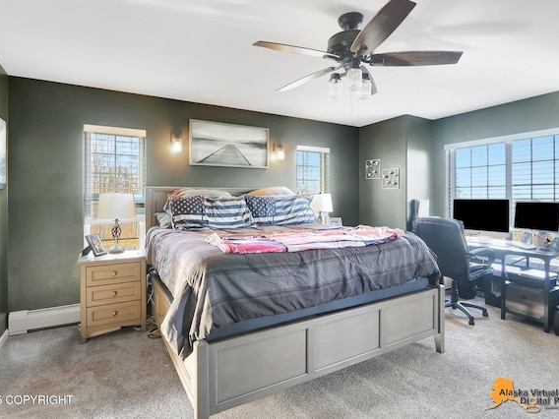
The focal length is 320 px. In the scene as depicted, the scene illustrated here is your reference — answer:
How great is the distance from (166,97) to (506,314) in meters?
4.40

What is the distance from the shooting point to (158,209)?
3.62 metres

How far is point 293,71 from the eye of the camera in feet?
9.63

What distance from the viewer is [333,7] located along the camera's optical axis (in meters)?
1.93

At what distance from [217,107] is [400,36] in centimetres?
240

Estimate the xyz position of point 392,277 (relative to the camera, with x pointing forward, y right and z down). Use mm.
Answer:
(2222, 785, 477)

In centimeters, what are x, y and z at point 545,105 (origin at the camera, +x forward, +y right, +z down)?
(352, 294, -115)

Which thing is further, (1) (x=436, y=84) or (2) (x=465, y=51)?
(1) (x=436, y=84)

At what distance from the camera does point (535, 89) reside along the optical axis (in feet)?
11.0

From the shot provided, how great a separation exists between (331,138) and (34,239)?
3955 millimetres

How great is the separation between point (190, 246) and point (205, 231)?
36.1 inches

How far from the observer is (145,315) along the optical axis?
9.81 feet

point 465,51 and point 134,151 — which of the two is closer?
point 465,51

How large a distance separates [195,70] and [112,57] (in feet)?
2.19

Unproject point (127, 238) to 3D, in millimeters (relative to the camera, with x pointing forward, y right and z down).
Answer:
(3634, -1730, 330)

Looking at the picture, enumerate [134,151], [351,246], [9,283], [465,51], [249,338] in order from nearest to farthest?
[249,338] < [351,246] < [465,51] < [9,283] < [134,151]

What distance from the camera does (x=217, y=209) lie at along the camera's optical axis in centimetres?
321

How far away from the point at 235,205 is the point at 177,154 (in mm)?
1084

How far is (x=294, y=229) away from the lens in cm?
315

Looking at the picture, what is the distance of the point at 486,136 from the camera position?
4078mm

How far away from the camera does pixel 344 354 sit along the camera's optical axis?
204 centimetres

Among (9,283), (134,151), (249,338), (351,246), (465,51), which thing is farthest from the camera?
(134,151)
